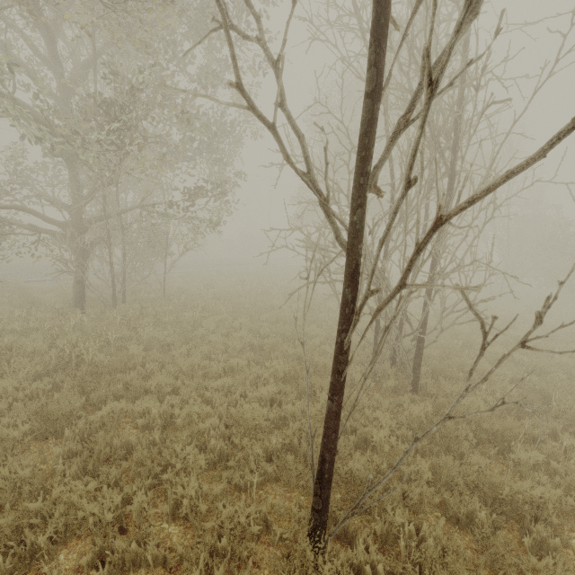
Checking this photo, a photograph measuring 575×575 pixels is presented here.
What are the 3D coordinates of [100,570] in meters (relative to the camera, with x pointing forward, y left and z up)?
(2.80, 1.83, -2.75)

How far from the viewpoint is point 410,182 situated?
4.65 feet

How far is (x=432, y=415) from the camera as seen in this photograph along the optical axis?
17.7 feet

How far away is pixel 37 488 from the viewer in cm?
354

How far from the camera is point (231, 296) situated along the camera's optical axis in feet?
44.8

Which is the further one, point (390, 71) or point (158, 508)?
point (158, 508)

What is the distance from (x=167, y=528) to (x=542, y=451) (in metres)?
5.93

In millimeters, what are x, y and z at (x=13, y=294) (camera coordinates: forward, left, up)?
(11617, 11054, -272)

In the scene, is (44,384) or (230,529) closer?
(230,529)

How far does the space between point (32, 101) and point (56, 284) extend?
9738 millimetres

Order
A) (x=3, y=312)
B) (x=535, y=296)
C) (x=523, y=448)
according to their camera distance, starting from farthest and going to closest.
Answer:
(x=535, y=296) → (x=3, y=312) → (x=523, y=448)

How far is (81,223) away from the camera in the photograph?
10.1 meters

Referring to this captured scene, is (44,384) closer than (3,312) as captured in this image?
Yes

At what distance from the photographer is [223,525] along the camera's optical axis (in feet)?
10.7

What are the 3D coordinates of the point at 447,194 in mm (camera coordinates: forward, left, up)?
(6133, -3421, 1984)

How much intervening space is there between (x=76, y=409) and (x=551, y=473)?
8.06 meters

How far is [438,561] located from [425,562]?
0.32m

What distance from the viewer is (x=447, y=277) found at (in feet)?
13.9

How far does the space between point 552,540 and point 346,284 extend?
159 inches

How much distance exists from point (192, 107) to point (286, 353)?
8596mm

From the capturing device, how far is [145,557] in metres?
3.02

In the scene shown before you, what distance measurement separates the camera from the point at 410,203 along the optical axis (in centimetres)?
677

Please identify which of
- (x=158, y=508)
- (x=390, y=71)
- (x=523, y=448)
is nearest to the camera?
(x=390, y=71)
